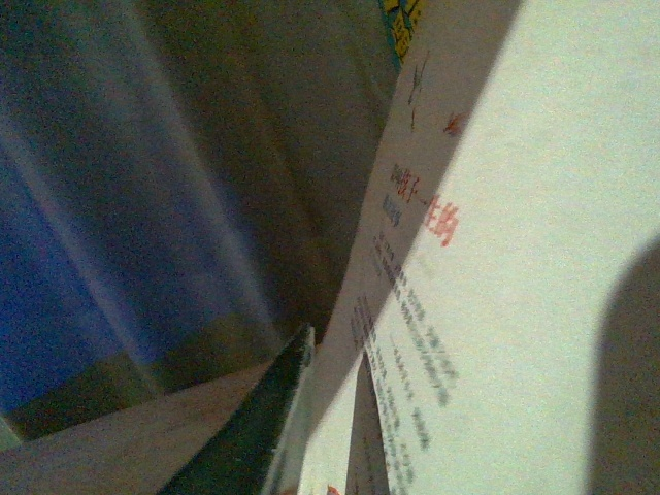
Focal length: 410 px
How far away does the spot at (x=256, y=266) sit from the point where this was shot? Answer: Close to 409 millimetres.
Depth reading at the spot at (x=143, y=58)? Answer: Close to 335 millimetres.
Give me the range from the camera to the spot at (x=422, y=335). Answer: It's about 81 millimetres away.
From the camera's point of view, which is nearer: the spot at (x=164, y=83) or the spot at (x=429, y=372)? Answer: The spot at (x=429, y=372) is in front.
